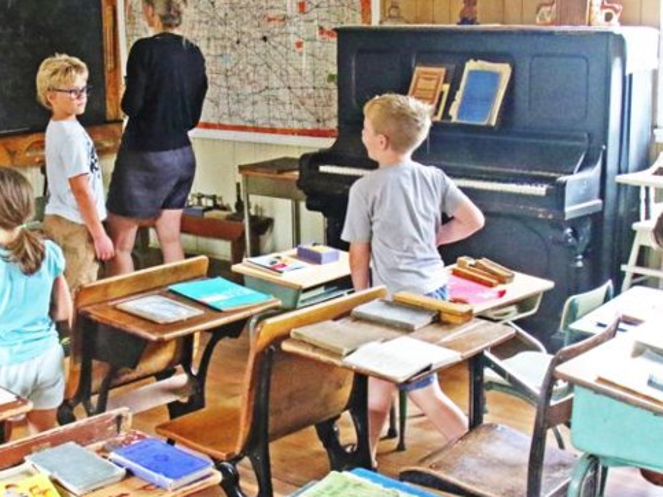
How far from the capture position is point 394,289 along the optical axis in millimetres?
3995

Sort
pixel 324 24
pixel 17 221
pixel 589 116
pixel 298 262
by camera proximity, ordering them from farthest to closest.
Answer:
1. pixel 324 24
2. pixel 589 116
3. pixel 298 262
4. pixel 17 221

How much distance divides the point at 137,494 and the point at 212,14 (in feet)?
16.5

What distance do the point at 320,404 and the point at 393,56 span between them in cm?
293

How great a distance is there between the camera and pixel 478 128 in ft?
19.4

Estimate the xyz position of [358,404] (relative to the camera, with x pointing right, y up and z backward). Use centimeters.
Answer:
(8, -48, -376)

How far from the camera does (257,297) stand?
162 inches

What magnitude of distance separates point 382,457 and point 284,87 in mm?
3069

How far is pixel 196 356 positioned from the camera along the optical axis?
18.4ft

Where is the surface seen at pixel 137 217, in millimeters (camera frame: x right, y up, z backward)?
(-884, 142, -5486)

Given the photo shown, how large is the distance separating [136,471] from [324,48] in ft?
14.3

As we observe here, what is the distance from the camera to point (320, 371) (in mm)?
3613

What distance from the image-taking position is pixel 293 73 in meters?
6.95

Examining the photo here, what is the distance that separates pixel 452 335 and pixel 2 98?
3.83 meters

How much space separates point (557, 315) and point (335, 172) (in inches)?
51.1

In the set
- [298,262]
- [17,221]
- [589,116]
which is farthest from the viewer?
[589,116]

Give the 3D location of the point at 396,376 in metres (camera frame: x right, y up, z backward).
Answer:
(0.16, -0.33, -3.09)

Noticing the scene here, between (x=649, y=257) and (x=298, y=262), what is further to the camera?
(x=649, y=257)

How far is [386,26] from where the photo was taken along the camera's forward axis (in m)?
6.18

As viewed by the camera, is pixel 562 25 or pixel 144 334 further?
pixel 562 25

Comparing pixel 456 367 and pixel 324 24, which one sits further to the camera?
pixel 324 24

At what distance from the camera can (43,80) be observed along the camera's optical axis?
461 cm

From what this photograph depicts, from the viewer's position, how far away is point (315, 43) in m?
6.81
